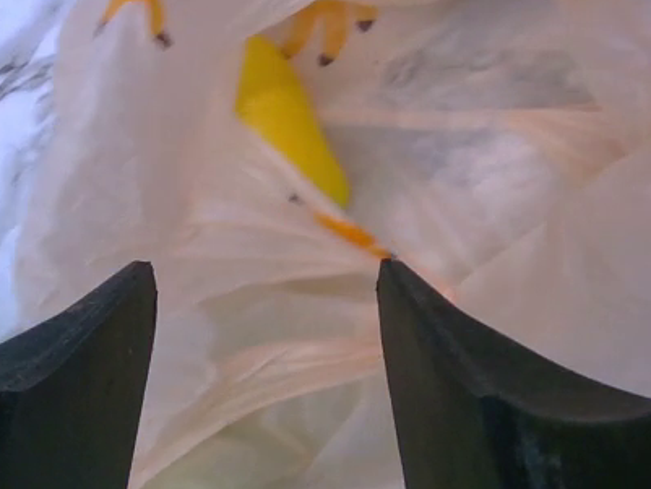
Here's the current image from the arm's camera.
If you stretched a string from the point at (476, 343) straight to the point at (431, 111), how long would it be (metres)? Just the number. Answer: 0.234
please estimate depth for the point at (335, 17)
(in metres) Just the number. Answer: 0.323
Work out how far the point at (476, 343) is from the camera's viewpoint. (in metres) Just the number. Answer: 0.097
How do the point at (202, 213) and the point at (491, 338) compare, which is closer to the camera? Answer: point at (491, 338)
For my depth test, please say which of the point at (5, 317) and the point at (431, 111) is the farther object. Answer: point at (5, 317)
At what distance from the camera does the point at (85, 345) appear (metres)? Just the number. Answer: 0.097
What is the distance between the point at (335, 17) and the point at (5, 317), measured point to point (metres)? Just the number. Answer: 0.259
How much is the distance from the point at (202, 213) to the point at (85, 345) (metres)? Just the number. Answer: 0.126
